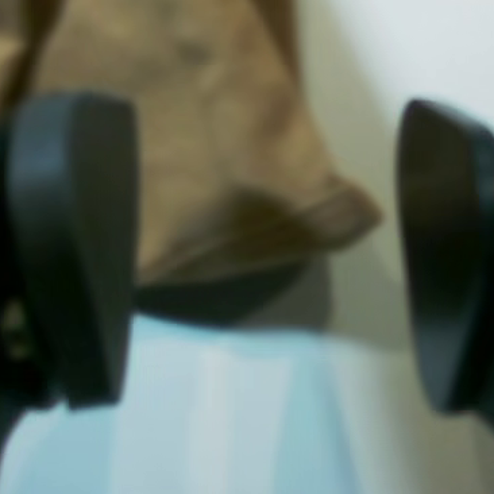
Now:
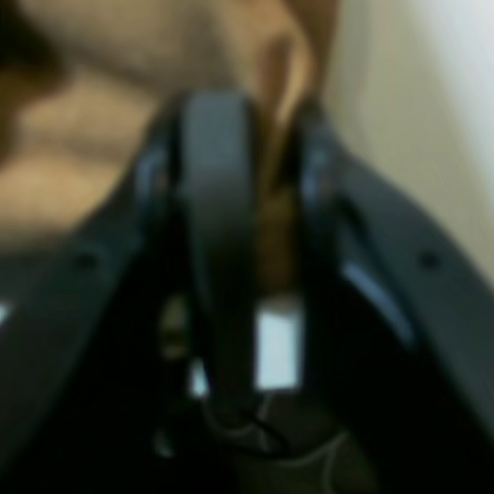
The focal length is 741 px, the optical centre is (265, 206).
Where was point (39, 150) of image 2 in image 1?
out of view
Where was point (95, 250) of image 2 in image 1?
on the gripper
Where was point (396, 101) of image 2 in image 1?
out of view
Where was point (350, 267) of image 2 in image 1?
on the gripper
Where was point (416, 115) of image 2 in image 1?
out of view
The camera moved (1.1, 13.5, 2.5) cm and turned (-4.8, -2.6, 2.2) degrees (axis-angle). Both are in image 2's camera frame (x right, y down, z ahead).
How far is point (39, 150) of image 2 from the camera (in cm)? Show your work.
Same point in image 1: out of view, so can't triangulate
Depth ≈ 13.6 cm
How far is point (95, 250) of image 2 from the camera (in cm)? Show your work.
Same point in image 1: it moves with the camera, so can't triangulate
Depth ≈ 8.7 cm
